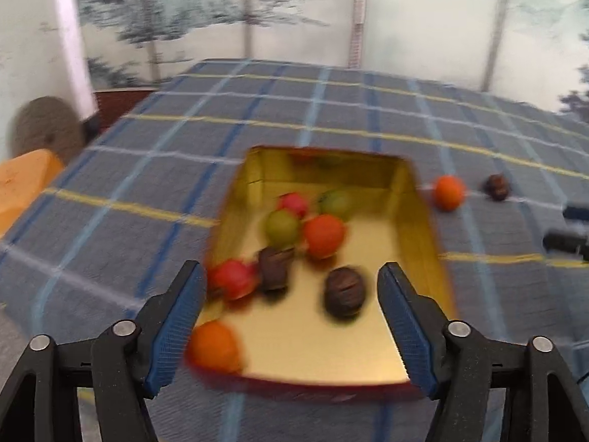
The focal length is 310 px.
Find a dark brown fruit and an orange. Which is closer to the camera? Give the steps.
Dark brown fruit: pixel (346, 287), depth ≈ 22.3 cm
Orange: pixel (213, 346), depth ≈ 17.6 cm
Depths: 17.6 < 22.3
Closer to the camera: orange
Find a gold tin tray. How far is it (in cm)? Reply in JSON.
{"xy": [289, 340], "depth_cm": 21.4}
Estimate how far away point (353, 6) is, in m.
0.909
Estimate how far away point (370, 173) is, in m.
0.339
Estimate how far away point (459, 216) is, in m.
0.319
